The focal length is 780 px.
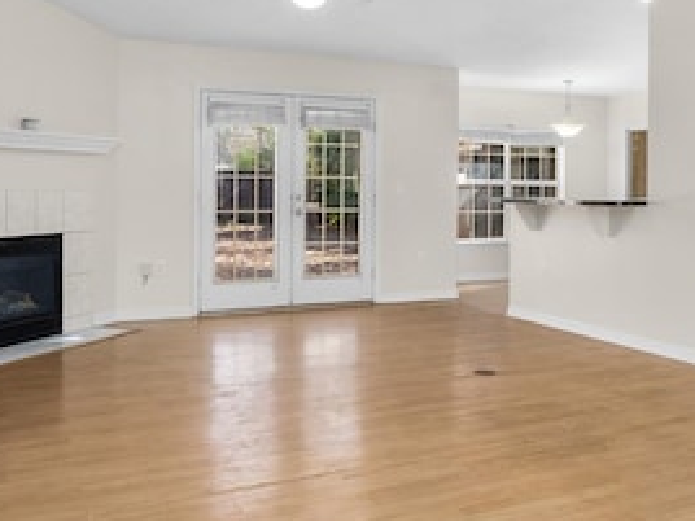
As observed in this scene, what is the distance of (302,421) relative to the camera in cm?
401

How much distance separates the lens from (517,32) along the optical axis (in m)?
7.20

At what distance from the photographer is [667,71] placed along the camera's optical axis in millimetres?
5096

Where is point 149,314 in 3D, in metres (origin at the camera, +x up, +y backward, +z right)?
(-0.47, -7.34, -1.75)

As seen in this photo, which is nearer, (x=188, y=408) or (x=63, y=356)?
(x=188, y=408)

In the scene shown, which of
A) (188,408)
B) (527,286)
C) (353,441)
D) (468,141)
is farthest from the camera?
(468,141)

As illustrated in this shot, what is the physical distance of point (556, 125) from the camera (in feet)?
31.1

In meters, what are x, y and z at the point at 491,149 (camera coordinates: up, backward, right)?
(1.46, -9.82, 1.89)

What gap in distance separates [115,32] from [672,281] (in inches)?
202

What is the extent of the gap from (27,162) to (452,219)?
4.25 m

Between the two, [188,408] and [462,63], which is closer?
[188,408]

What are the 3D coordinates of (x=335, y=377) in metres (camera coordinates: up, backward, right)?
(-0.71, -4.92, -0.05)

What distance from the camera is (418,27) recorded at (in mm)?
6962

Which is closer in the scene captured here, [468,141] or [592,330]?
[592,330]

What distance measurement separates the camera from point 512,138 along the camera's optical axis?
9850mm

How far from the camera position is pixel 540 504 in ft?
9.38

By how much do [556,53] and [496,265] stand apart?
10.3 feet

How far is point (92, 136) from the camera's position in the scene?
6638mm

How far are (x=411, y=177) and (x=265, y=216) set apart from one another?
1585 mm

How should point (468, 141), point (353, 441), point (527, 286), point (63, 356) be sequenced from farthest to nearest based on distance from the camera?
point (468, 141)
point (527, 286)
point (63, 356)
point (353, 441)

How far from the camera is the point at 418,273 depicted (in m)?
8.31

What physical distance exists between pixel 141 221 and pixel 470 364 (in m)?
3.55

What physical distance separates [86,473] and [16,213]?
3.18 m
